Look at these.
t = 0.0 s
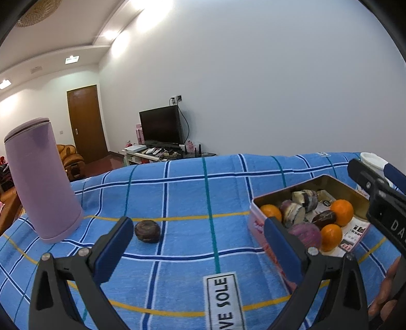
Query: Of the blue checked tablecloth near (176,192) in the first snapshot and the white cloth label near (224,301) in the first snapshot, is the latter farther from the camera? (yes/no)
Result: No.
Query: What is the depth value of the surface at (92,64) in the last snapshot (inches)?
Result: The camera sees the surface at (92,64) in the last snapshot at a depth of 114.6 inches.
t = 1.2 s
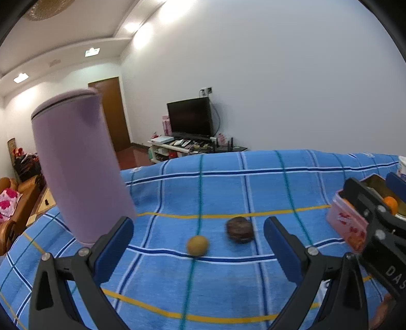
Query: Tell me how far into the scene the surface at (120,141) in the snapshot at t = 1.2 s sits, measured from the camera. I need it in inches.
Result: Relative to the camera, the surface at (120,141) in the snapshot at t = 1.2 s sits at a depth of 154.2 inches.
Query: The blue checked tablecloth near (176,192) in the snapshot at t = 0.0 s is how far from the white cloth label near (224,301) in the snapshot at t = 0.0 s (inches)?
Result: A string stretched from the white cloth label near (224,301) in the snapshot at t = 0.0 s to the blue checked tablecloth near (176,192) in the snapshot at t = 0.0 s would measure 8.1 inches.
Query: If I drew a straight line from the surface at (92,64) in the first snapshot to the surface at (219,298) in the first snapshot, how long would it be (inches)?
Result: Between the surface at (92,64) in the first snapshot and the surface at (219,298) in the first snapshot, the distance is 201.0 inches.
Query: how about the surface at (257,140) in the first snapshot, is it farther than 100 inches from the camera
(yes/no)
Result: No.
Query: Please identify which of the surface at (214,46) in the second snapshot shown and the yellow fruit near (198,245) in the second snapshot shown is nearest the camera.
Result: Of the surface at (214,46) in the second snapshot shown and the yellow fruit near (198,245) in the second snapshot shown, the lower depth value goes to the yellow fruit near (198,245) in the second snapshot shown.
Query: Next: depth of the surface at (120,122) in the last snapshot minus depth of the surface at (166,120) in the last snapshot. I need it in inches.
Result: The front-to-back separation from the surface at (166,120) in the last snapshot back to the surface at (120,122) in the last snapshot is 60.0 inches.
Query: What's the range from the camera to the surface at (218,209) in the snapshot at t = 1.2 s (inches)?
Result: The estimated depth of the surface at (218,209) in the snapshot at t = 1.2 s from the camera is 9.7 inches.
